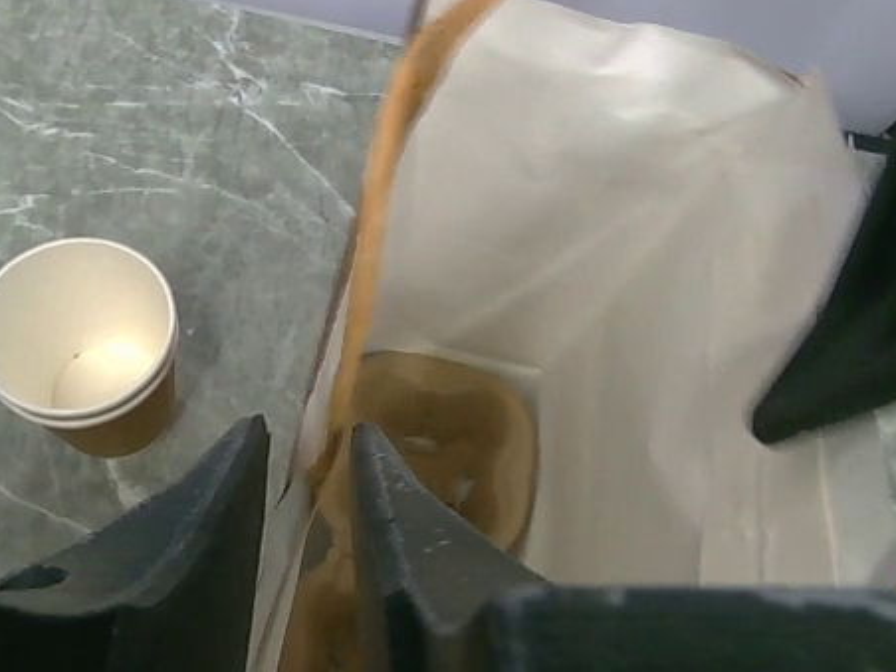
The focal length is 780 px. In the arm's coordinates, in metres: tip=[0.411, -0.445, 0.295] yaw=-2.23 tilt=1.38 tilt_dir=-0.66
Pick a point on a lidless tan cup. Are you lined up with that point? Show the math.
Lidless tan cup: pixel (74, 324)
Where the gripper would land if lowered straight down: (307, 627)
Error right in the picture ≈ -0.123 m
Error up in the picture ≈ 0.141 m
Picture right, in the arm's axes = (cos(yaw), sin(yaw)) = (cos(-2.23), sin(-2.23)) = (-0.612, -0.790)
Picture up, in the arm's axes = (-sin(yaw), cos(yaw)) = (0.790, -0.612)
Move = error right * picture right + error up * picture up = -0.123 * (-0.612, -0.790) + 0.141 * (0.790, -0.612) = (0.187, 0.011) m
Goal = tip + move = (0.411, -0.445) + (0.187, 0.011) = (0.598, -0.434) m
Length of the move = sqrt(0.187^2 + 0.011^2) = 0.187 m
Lined up (within 0.02 m)? 0.187 >= 0.02, so no
